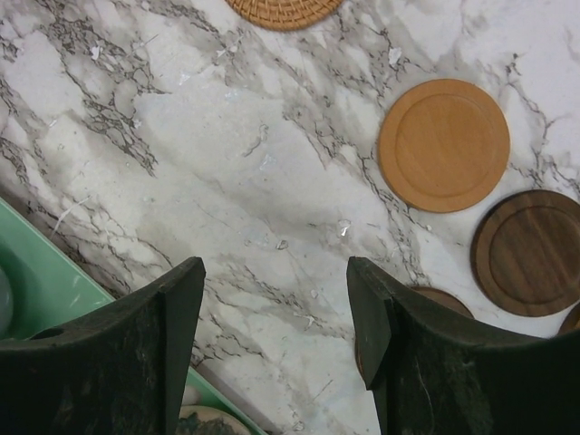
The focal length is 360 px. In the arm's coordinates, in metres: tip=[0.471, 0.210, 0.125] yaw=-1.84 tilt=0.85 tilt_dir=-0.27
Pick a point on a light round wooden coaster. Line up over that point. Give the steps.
Light round wooden coaster: pixel (444, 138)
Going straight down, the gripper lands at: (279, 240)
Gap right in the picture ≈ 0.114 m
Gap up in the picture ≈ 0.069 m
Picture right, in the arm's axes = (cos(yaw), sin(yaw)) = (cos(-1.84), sin(-1.84)) = (-0.266, -0.964)
Picture up, in the arm's axes = (-sin(yaw), cos(yaw)) = (0.964, -0.266)
Move = gap right × picture right + gap up × picture up = 0.114 × (-0.266, -0.964) + 0.069 × (0.964, -0.266) = (0.036, -0.128) m
Goal = tip + move = (0.471, 0.210) + (0.036, -0.128) = (0.507, 0.082) m
Length of the move = √(0.036² + (-0.128)²) = 0.133 m
Lined up before the move (within 0.02 m)? 0.133 ≥ 0.02, so no
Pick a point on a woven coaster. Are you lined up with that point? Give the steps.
Woven coaster: pixel (268, 14)
Going straight down, the gripper lands at: (279, 240)
Gap right in the picture ≈ -0.006 m
Gap up in the picture ≈ 0.152 m
Picture right, in the arm's axes = (cos(yaw), sin(yaw)) = (cos(-1.84), sin(-1.84)) = (-0.266, -0.964)
Picture up, in the arm's axes = (-sin(yaw), cos(yaw)) = (0.964, -0.266)
Move = gap right × picture right + gap up × picture up = -0.006 × (-0.266, -0.964) + 0.152 × (0.964, -0.266) = (0.148, -0.035) m
Goal = tip + move = (0.471, 0.210) + (0.148, -0.035) = (0.619, 0.175) m
Length of the move = √(0.148² + (-0.035)²) = 0.152 m
Lined up (within 0.02 m)? 0.152 ≥ 0.02, so no
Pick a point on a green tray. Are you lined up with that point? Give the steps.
Green tray: pixel (55, 294)
Going straight down, the gripper lands at: (279, 240)
Gap right in the picture ≈ -0.159 m
Gap up in the picture ≈ -0.038 m
Picture right, in the arm's axes = (cos(yaw), sin(yaw)) = (cos(-1.84), sin(-1.84)) = (-0.266, -0.964)
Picture up, in the arm's axes = (-sin(yaw), cos(yaw)) = (0.964, -0.266)
Move = gap right × picture right + gap up × picture up = -0.159 × (-0.266, -0.964) + (-0.038) × (0.964, -0.266) = (0.006, 0.163) m
Goal = tip + move = (0.471, 0.210) + (0.006, 0.163) = (0.477, 0.373) m
Length of the move = √(0.006² + 0.163²) = 0.163 m
Lined up (within 0.02 m)? 0.163 ≥ 0.02, so no
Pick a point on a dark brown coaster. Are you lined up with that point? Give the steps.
Dark brown coaster: pixel (526, 240)
Going straight down, the gripper lands at: (279, 240)
Gap right in the picture ≈ 0.174 m
Gap up in the picture ≈ -0.002 m
Picture right, in the arm's axes = (cos(yaw), sin(yaw)) = (cos(-1.84), sin(-1.84)) = (-0.266, -0.964)
Picture up, in the arm's axes = (-sin(yaw), cos(yaw)) = (0.964, -0.266)
Move = gap right × picture right + gap up × picture up = 0.174 × (-0.266, -0.964) + (-0.002) × (0.964, -0.266) = (-0.048, -0.167) m
Goal = tip + move = (0.471, 0.210) + (-0.048, -0.167) = (0.423, 0.043) m
Length of the move = √((-0.048)² + (-0.167)²) = 0.174 m
Lined up (within 0.02 m)? 0.174 ≥ 0.02, so no
